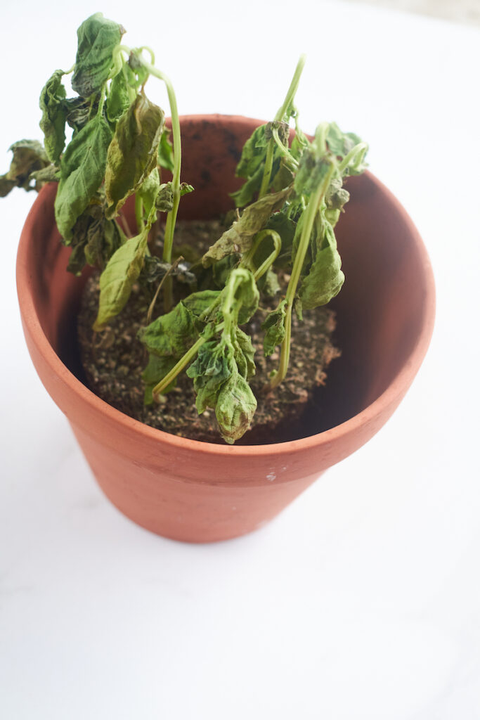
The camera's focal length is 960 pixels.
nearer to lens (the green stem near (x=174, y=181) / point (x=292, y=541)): the green stem near (x=174, y=181)
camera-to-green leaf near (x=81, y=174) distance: 328 mm
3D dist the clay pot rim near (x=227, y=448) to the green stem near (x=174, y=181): 94 mm
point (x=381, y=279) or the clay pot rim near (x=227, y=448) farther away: point (x=381, y=279)
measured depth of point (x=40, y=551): 445 mm
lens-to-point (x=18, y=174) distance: 383 mm
